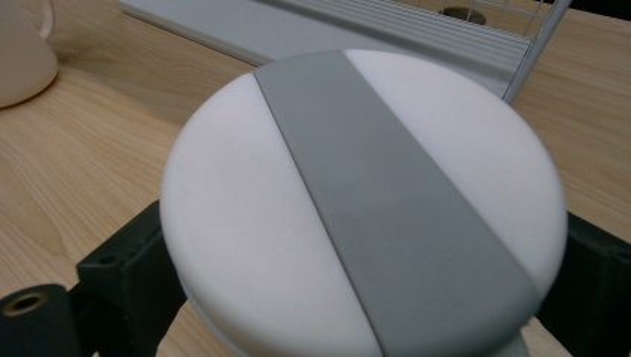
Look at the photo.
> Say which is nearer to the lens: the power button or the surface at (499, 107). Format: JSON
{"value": null}
> distance from camera to the surface at (119, 113)? [centimeters] Format: JSON
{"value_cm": 24.9}
> What depth would a depth sensor at the camera report for the surface at (496, 173)? [centimeters] Format: JSON
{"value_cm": 7.0}
> Find a cream mug. Give the pixel, then the depth in centimeters. Format: JSON
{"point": [18, 51], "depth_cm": 24.2}
